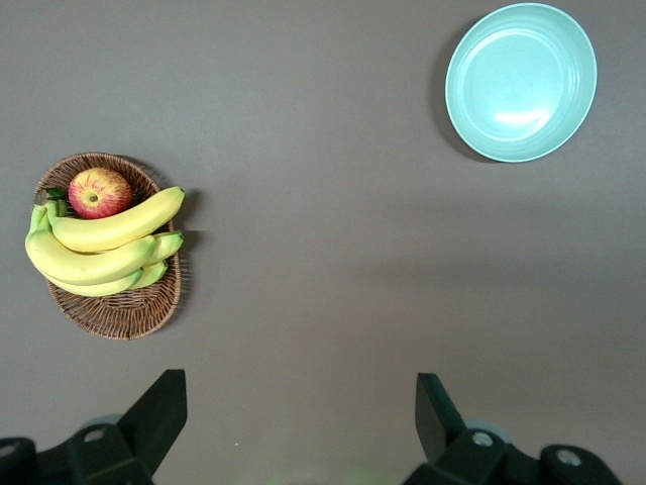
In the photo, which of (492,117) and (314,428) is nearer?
(492,117)

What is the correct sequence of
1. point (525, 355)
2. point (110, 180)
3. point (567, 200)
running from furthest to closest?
point (525, 355) → point (567, 200) → point (110, 180)

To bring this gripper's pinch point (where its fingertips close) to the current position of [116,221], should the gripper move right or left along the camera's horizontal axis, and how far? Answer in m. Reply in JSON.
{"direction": "left", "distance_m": 0.261}

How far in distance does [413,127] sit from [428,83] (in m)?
0.062

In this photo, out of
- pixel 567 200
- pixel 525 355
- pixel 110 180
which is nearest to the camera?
pixel 110 180

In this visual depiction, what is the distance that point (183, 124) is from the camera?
0.554 meters

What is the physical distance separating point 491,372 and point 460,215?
26.1 cm

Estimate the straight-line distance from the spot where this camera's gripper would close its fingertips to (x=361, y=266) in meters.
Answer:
0.435

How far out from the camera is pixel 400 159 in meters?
0.559

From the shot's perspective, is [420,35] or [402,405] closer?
[420,35]

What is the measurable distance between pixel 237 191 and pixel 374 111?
227mm

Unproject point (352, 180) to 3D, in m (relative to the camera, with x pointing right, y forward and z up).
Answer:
(0.038, 0.567, 0.096)

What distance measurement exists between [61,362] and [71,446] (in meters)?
0.665

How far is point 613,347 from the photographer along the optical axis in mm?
614

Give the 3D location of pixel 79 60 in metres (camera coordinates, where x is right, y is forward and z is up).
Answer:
(-0.342, 0.538, 0.259)

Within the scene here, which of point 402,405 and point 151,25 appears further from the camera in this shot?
point 402,405

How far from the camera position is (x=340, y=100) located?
0.544m

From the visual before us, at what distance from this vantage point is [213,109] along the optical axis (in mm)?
549

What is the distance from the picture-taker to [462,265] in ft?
1.936

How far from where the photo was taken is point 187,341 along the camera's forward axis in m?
0.625

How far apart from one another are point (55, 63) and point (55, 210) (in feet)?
0.684

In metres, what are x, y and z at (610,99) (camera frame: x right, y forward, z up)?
(0.394, 0.538, 0.204)

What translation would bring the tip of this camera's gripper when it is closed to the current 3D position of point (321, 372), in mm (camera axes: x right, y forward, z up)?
(3, 468, -140)

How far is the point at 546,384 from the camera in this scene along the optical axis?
24.74 inches

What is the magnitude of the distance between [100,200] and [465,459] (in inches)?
21.34

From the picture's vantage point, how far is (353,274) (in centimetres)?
59.6

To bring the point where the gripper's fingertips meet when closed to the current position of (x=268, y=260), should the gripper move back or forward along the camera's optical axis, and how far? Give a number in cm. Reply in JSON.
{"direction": "forward", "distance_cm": 43.0}
